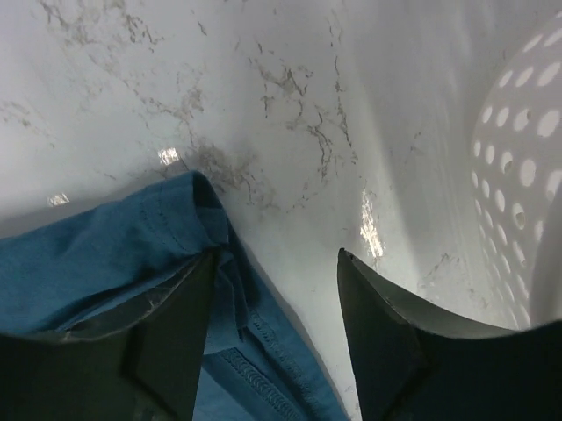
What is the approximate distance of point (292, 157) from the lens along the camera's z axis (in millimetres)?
139

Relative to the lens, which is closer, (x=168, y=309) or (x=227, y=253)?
(x=168, y=309)

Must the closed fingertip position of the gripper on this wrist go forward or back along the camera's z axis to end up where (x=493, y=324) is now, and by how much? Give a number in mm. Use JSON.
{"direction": "forward", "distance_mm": 22}

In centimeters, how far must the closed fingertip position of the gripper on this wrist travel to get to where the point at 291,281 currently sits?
2.1

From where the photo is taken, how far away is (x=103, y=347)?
55 mm

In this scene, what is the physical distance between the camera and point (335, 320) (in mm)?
173

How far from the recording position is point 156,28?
121mm

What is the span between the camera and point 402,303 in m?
0.088

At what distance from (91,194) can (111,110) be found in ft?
0.126

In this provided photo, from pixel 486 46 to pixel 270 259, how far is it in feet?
0.389

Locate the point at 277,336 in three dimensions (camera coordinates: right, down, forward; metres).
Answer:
(-0.001, 0.062, 0.169)

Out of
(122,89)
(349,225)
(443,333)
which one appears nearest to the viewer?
(443,333)

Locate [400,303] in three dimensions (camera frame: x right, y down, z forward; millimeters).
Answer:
(31, 24, 88)

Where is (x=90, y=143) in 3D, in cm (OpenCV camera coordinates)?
(-7.7, -2.8, 13.9)

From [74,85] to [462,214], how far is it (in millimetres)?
166

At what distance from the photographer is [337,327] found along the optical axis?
174 millimetres

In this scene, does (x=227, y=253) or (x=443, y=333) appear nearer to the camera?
(x=443, y=333)

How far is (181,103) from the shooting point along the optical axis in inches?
5.19

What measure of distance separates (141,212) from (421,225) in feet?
0.381

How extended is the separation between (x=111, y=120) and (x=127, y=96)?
0.040 ft

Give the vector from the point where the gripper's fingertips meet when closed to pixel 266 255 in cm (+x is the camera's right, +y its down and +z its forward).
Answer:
(-0.4, 0.0, 0.9)

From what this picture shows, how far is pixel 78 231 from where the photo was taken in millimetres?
139

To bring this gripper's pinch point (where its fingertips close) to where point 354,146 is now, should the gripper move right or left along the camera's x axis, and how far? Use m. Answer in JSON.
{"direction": "right", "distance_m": 0.032}

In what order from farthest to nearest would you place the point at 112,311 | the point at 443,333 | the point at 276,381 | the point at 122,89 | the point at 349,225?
the point at 276,381 → the point at 349,225 → the point at 122,89 → the point at 112,311 → the point at 443,333

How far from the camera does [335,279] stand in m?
0.162

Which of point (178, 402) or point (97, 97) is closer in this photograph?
point (178, 402)

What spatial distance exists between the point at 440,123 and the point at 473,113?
13 millimetres
